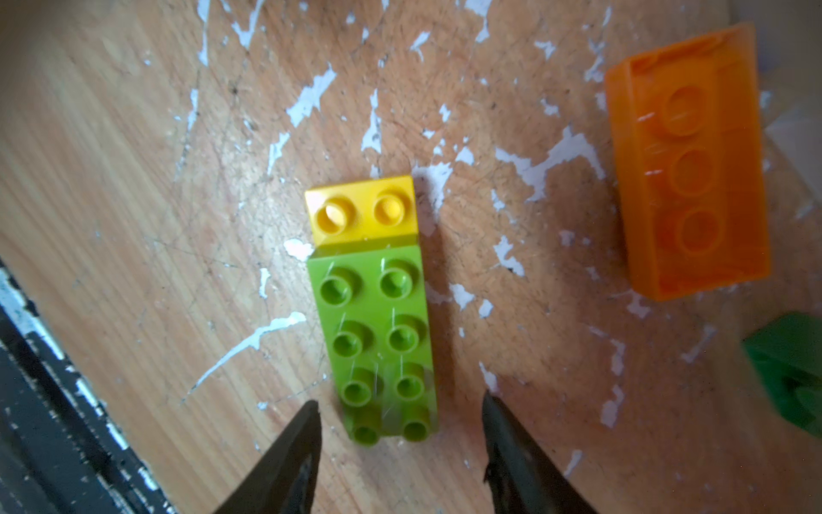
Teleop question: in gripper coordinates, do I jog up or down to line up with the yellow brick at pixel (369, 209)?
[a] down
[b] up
b
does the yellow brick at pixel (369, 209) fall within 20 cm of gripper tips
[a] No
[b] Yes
b
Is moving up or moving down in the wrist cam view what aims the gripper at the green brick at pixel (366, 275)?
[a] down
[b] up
b
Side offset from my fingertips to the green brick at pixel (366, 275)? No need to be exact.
1 cm left.
